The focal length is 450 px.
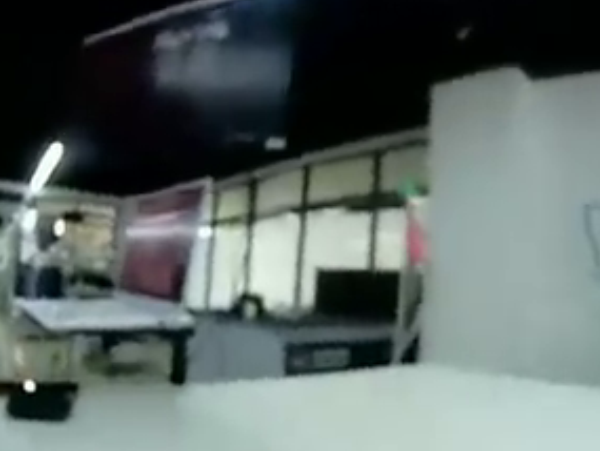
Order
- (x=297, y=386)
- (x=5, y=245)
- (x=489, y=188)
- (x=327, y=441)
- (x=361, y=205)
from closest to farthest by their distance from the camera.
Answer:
(x=327, y=441), (x=297, y=386), (x=489, y=188), (x=361, y=205), (x=5, y=245)

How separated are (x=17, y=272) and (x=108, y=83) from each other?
215.61 inches

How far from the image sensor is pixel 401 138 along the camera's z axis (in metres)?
4.162

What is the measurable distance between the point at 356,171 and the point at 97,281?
3.465 metres

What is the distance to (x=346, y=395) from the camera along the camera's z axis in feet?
2.683

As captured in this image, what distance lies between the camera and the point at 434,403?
0.770m

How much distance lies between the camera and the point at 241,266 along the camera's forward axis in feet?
18.058

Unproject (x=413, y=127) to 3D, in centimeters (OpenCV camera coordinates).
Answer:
(103.6, -92.9, 399.1)

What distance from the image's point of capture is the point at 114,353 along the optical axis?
4064 mm

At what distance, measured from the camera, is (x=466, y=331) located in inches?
109.15

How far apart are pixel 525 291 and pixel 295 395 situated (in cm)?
228.7

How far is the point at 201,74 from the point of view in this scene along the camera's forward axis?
2.690ft

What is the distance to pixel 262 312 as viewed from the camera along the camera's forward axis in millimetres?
2813

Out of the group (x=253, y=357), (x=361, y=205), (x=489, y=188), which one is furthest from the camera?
(x=361, y=205)

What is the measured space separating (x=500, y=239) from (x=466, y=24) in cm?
149.3

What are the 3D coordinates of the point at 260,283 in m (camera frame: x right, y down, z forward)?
(-0.477, 0.685, 5.279)

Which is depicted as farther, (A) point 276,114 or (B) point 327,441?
(A) point 276,114

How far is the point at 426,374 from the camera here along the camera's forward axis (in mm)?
1107

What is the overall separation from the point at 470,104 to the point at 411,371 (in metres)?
2.501

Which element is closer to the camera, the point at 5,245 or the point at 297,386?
the point at 297,386

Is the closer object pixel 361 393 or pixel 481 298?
pixel 361 393

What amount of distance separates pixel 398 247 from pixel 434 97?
1.458 metres

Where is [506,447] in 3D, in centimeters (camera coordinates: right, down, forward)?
(28.4, 29.9, 51.0)
